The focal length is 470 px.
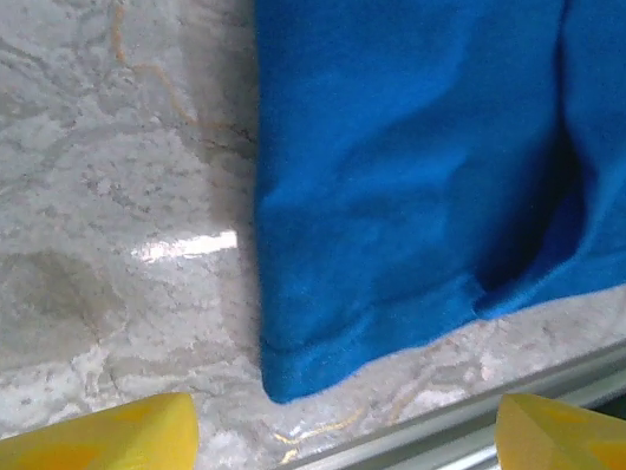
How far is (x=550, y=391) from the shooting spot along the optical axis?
23.8cm

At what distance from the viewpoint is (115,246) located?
10.4 cm

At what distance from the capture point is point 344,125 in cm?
11.2

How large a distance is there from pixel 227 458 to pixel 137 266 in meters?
0.074

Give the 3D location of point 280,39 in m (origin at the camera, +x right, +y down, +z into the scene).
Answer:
(-0.007, -0.041, 0.097)

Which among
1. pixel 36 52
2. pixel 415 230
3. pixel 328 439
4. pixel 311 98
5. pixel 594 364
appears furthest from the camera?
pixel 594 364

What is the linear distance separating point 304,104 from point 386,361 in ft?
0.323

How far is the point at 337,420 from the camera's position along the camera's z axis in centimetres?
16.3

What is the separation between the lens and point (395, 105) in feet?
0.383

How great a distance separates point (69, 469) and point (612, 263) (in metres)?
0.203

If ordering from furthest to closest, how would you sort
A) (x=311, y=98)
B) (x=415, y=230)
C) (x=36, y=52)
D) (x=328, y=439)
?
(x=328, y=439) > (x=415, y=230) > (x=311, y=98) > (x=36, y=52)

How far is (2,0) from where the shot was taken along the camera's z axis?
80 millimetres

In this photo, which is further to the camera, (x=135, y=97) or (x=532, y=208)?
(x=532, y=208)

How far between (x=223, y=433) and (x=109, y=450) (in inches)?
3.02

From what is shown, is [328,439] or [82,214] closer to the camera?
[82,214]

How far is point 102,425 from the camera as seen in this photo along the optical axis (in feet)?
0.251

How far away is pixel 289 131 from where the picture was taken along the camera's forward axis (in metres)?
0.106

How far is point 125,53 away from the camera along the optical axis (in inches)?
3.58

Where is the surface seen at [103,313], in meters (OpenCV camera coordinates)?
(-0.048, 0.018, 0.109)

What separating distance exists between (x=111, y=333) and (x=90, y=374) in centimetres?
1.2

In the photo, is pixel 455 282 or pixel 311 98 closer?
pixel 311 98

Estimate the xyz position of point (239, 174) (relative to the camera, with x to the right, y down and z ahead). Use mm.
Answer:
(-17, -14, 111)
